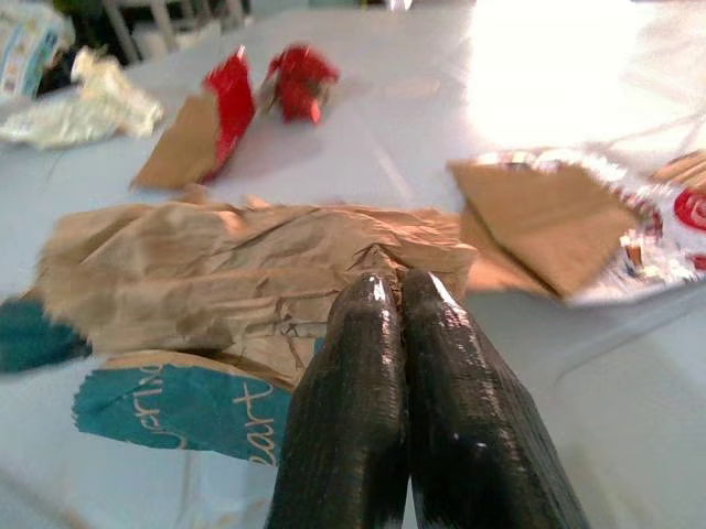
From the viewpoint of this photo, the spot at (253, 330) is 0.121 metres away.
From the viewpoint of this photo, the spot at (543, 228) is 0.172 metres away.
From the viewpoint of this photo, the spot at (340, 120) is 0.316 metres away.
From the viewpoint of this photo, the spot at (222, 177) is 0.270 metres away.
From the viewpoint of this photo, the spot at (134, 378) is 0.115 metres away.
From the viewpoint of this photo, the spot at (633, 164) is 0.229 metres away.
